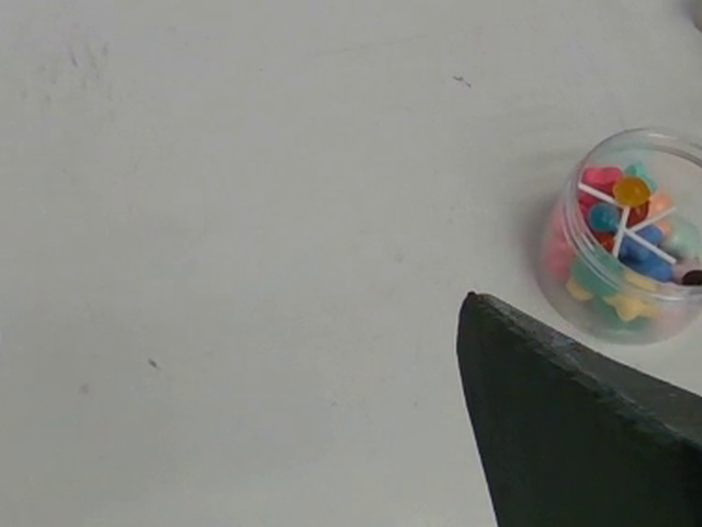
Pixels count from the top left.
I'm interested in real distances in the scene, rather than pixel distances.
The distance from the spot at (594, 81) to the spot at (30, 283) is 13in.
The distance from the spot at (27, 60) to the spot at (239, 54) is 5in.
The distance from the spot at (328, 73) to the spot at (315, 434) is 8in.
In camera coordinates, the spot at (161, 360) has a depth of 16in.
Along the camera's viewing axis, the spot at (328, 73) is 19in out.
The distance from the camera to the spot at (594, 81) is 19in.
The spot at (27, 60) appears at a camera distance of 19in.
